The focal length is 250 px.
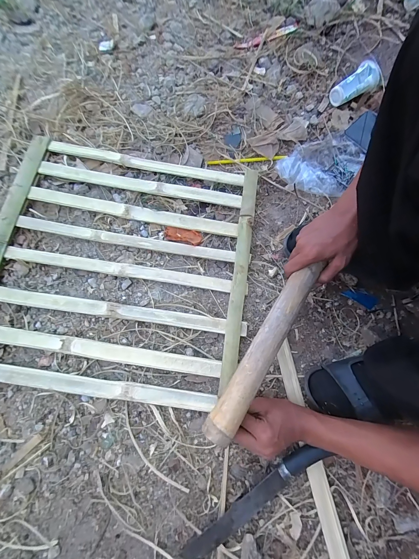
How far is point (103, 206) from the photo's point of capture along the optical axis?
51.3 cm

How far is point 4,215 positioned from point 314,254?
0.57 meters

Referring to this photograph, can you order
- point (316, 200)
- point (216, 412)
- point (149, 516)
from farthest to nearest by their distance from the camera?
1. point (316, 200)
2. point (149, 516)
3. point (216, 412)

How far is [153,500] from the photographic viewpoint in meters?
0.39

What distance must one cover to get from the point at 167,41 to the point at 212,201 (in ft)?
1.78

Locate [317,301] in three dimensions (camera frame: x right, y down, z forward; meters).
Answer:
(0.215, 0.043, 0.490)

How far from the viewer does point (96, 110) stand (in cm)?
60.1

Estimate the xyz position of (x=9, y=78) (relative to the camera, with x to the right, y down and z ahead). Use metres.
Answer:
(-0.502, -0.502, 0.619)

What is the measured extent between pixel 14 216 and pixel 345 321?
2.225ft

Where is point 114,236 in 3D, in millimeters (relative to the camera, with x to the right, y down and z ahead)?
(-189, -86, 491)

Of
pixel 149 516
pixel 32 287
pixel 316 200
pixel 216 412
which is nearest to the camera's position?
pixel 216 412

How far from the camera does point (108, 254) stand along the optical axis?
50.5 cm

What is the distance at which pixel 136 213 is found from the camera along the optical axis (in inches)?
20.23

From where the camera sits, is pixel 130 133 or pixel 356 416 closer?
pixel 356 416

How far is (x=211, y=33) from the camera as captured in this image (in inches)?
27.94

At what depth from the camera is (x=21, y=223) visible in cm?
48.6

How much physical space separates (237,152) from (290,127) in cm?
15.6

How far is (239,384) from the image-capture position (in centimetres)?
34.4

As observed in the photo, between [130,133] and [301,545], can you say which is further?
[130,133]

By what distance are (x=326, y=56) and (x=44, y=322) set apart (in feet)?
3.17

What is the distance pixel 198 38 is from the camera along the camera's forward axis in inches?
27.86

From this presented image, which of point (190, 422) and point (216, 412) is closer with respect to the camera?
point (216, 412)

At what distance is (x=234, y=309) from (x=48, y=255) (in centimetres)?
37.1
